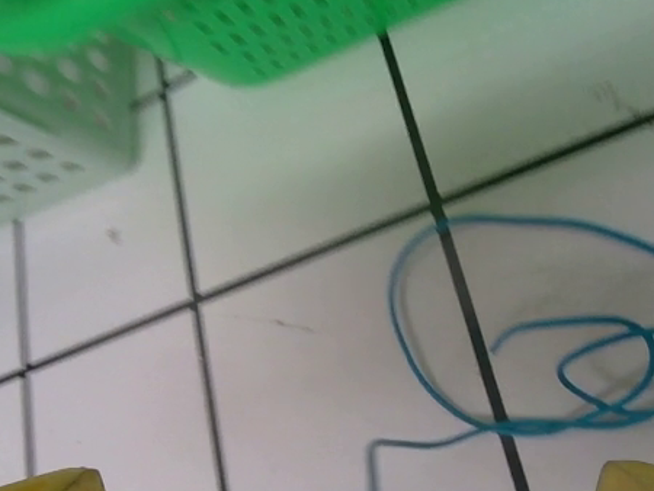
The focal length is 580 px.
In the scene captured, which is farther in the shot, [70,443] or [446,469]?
[70,443]

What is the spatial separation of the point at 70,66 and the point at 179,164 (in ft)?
0.181

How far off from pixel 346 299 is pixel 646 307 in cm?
8.9

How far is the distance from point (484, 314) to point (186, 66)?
4.97 inches

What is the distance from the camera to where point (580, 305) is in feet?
0.520

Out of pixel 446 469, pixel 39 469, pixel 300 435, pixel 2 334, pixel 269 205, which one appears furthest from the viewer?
pixel 2 334

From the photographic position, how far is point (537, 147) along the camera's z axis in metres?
0.176

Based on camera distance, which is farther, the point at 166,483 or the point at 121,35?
the point at 166,483

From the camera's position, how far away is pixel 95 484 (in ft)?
0.294

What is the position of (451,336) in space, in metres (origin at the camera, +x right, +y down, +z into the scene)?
(0.038, 0.028, 0.173)

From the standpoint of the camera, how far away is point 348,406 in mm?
182

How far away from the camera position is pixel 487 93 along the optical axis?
188 millimetres

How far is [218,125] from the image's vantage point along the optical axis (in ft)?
0.784

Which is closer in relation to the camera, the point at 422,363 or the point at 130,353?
the point at 422,363

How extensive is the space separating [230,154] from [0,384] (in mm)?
154

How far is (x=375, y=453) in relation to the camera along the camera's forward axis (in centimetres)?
17.4

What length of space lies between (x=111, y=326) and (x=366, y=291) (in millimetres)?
116

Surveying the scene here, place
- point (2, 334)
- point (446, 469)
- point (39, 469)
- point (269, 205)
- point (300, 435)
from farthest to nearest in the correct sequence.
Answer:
point (2, 334)
point (39, 469)
point (269, 205)
point (300, 435)
point (446, 469)

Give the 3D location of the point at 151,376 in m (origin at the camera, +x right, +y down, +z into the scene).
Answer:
(-0.069, 0.052, 0.223)

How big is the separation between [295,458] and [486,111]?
12.9 cm

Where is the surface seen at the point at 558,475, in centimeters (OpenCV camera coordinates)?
(6.3, 6.2, 14.9)

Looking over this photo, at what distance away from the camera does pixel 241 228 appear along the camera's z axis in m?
0.220

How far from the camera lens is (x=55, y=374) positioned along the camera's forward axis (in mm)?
248
